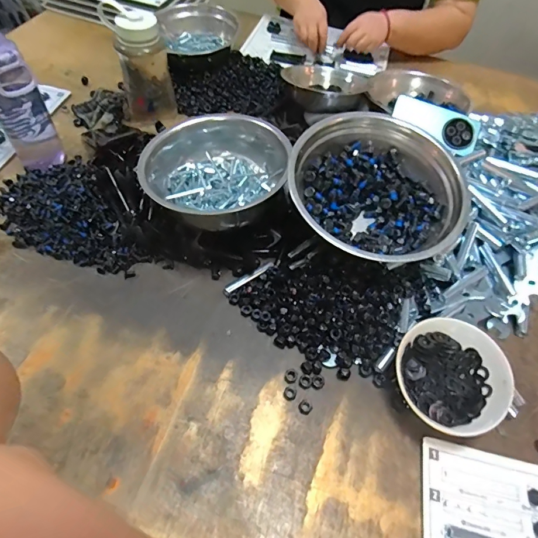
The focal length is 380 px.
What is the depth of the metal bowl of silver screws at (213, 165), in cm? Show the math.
Opposite edges: (135, 170), (286, 170)
Real span ≈ 22.8 cm
Apparent span = 286 − 135 = 151 px
Distance from the camera = focal length × real span ÷ apparent span = 380 × 22.8 ÷ 151 = 57.4 cm
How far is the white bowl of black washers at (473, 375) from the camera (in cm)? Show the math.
Opposite edges: (455, 318), (455, 436)
Real span ≈ 15.1 cm
Apparent span = 436 − 318 = 118 px
Distance from the camera = focal length × real span ÷ apparent span = 380 × 15.1 ÷ 118 = 48.6 cm
